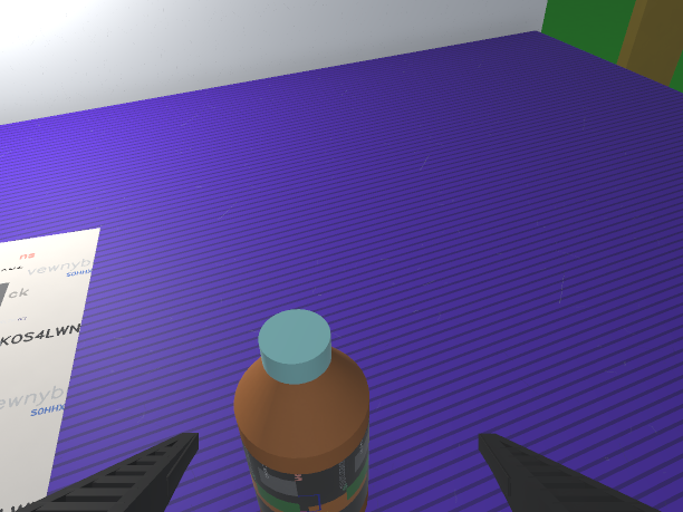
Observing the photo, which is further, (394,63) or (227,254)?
(394,63)

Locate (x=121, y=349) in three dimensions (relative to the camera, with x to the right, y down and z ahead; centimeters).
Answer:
(-16.4, 7.0, 39.2)

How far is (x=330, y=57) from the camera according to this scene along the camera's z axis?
2.672 feet

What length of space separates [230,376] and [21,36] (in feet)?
1.797

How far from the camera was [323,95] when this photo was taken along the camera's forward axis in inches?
29.10

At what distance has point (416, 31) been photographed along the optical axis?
845 mm

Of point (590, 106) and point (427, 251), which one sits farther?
point (590, 106)

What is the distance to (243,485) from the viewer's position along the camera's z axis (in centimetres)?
31.0

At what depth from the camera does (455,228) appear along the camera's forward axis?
1.625ft

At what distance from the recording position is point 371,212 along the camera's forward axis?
0.518m

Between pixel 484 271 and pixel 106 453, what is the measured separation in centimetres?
31.3

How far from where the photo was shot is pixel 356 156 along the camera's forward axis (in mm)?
604

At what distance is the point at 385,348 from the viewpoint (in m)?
0.386

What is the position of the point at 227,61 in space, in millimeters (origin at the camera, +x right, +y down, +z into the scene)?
(-165, -281, 758)

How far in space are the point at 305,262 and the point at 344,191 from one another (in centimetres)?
11.8

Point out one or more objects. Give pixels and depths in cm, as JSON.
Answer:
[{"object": "bottle", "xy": [305, 422], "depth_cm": 22.0}]

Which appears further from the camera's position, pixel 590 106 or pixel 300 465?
pixel 590 106

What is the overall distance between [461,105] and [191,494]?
0.577 metres
